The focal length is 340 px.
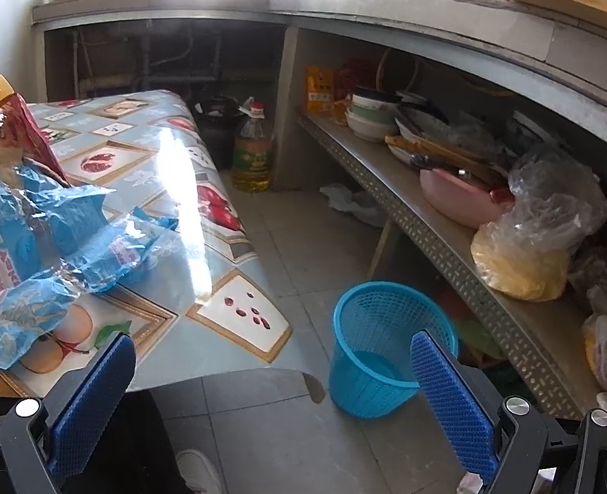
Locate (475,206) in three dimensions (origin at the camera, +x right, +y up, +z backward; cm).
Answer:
(32.8, 7.5, -58.9)

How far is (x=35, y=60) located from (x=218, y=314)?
1382mm

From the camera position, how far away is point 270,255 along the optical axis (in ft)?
3.39

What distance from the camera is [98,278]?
0.735 ft

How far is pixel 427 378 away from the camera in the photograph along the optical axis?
0.10 m

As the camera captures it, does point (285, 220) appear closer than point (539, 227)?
No

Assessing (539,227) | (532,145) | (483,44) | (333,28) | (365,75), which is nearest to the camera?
(483,44)

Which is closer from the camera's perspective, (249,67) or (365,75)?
(365,75)

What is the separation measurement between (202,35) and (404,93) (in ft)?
3.04

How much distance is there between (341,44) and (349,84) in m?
0.15

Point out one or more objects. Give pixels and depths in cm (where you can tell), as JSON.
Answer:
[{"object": "low shelf", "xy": [432, 232], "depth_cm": 61.7}, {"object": "blue mesh basket", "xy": [382, 349]}, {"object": "tiled floor", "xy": [299, 454], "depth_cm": 57.8}]

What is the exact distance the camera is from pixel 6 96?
22.4 cm

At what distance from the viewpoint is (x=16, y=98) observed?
22.8cm

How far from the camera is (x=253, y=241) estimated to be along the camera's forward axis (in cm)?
107.3

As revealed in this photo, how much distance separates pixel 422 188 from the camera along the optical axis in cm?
71.5

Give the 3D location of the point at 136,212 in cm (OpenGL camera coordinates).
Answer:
(-16.3, 3.3, -30.5)

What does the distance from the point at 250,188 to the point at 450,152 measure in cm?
83.1

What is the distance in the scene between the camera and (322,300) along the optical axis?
0.92 m
